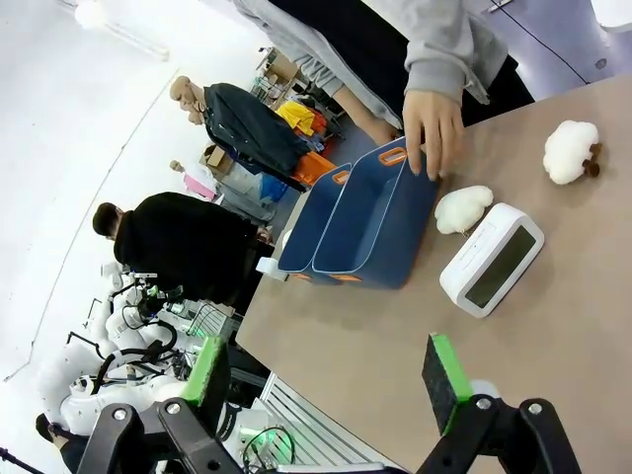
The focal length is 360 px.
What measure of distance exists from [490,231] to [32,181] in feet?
16.775

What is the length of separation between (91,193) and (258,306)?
410.6 centimetres

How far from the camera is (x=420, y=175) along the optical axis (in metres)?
0.608

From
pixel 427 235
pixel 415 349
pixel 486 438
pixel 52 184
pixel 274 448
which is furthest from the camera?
pixel 52 184

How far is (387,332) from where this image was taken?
22.63 inches

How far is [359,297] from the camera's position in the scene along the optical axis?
69.4cm

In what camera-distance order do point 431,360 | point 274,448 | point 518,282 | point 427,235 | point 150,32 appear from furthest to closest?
point 150,32
point 274,448
point 427,235
point 518,282
point 431,360

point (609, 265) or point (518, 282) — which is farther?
point (518, 282)

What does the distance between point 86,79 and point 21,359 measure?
389.0cm

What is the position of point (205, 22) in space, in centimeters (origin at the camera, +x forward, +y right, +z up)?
(441.5, -163.0, 325.0)

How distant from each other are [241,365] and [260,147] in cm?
144.2

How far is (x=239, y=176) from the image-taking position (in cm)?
525.7

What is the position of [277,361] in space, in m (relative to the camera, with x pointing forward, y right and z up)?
(0.862, -0.097, -0.295)

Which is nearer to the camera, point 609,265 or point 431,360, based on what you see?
point 431,360

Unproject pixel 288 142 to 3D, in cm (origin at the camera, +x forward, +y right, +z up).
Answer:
(230.6, -18.5, 66.5)

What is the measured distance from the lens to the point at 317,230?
0.951 metres

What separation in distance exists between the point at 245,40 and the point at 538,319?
5516 millimetres

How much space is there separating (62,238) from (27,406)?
2262 mm

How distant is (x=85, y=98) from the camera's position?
3.996 metres

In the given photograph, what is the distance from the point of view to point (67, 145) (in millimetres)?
3884

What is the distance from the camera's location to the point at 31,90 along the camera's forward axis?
11.490 feet

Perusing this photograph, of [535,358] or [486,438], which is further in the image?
[535,358]

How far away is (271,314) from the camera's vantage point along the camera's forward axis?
1.051m
